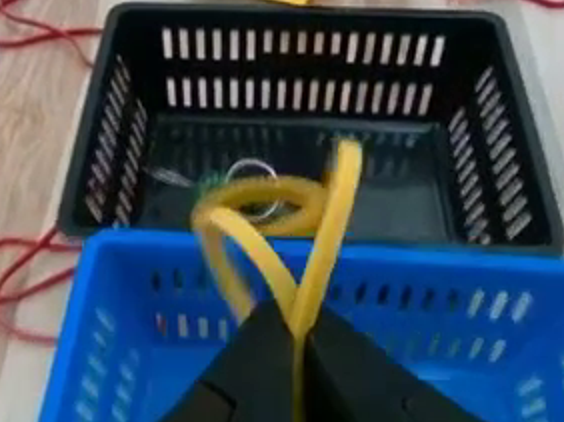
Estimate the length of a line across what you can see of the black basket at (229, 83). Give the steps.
True size ≈ 15.5 cm
Edges: (82, 116), (534, 133)
Size in the image = √((534 - 82)² + (133 - 116)²) = 452 px
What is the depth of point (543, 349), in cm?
20.1
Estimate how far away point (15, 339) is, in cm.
23.8
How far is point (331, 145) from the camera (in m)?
0.284
